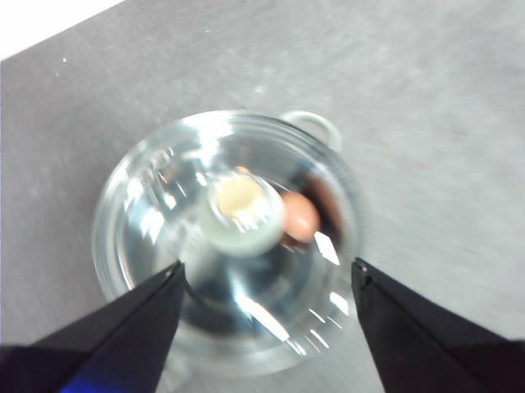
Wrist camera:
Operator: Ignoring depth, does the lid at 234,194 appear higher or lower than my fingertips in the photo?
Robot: Higher
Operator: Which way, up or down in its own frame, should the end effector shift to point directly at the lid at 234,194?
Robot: Down
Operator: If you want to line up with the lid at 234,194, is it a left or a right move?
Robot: Left
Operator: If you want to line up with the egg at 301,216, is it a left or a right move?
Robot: Right
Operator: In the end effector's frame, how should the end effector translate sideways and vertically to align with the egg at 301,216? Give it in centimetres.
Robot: Right 3.6 centimetres and down 9.0 centimetres
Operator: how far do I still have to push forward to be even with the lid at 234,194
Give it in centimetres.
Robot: 15.1 centimetres
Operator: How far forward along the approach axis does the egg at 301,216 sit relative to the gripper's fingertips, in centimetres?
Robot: 25.7 centimetres
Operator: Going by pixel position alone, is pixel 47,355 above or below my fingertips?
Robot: Below
